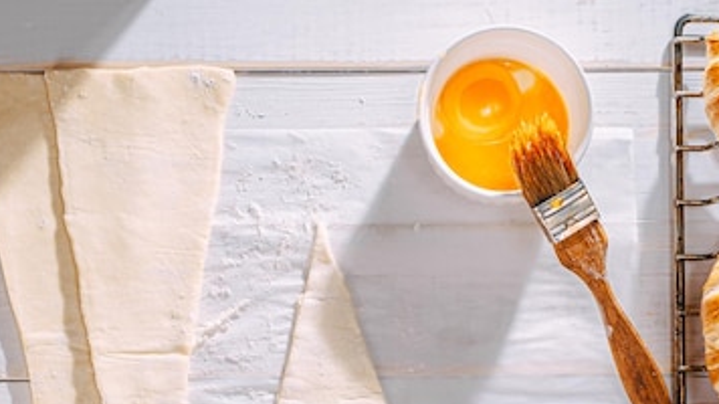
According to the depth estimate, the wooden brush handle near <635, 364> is 0.931 m from the camera.
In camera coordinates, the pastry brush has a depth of 0.925 m.
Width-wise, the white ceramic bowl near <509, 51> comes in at 0.093 m.
